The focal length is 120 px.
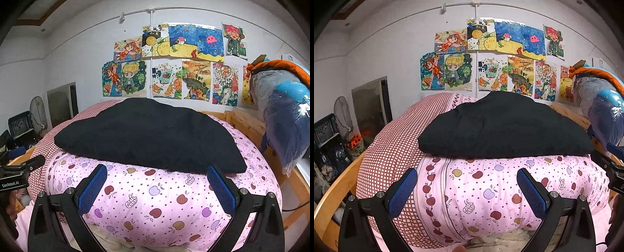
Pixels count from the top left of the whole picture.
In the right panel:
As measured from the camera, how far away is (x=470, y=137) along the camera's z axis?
0.237 m

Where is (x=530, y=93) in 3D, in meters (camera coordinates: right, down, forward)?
(0.595, -0.387, 0.964)

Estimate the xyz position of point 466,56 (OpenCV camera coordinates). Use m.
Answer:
(-0.005, -0.686, 0.897)

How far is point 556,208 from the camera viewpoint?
0.156ft

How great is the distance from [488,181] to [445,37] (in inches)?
46.58

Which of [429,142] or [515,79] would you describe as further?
[515,79]

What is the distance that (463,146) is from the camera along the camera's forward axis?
0.240 meters

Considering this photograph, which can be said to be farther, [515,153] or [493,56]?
[493,56]

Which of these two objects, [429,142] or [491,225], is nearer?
[491,225]

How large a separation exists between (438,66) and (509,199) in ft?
3.724

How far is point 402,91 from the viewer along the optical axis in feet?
3.622

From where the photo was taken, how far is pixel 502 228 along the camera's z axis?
0.167 meters

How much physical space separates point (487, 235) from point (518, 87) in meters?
1.097

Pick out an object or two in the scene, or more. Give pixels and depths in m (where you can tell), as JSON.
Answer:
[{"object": "pink apple-print quilt", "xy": [488, 190], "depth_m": 0.193}, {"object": "red-checked quilt", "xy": [391, 145], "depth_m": 0.313}, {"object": "folded black garment", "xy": [500, 126], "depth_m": 0.238}, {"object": "fan", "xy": [342, 111]}]

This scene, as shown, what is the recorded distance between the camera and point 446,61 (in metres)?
0.931

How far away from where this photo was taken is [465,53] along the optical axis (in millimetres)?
880

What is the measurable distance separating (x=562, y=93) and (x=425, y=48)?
1453 mm

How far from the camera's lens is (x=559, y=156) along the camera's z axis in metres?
0.227
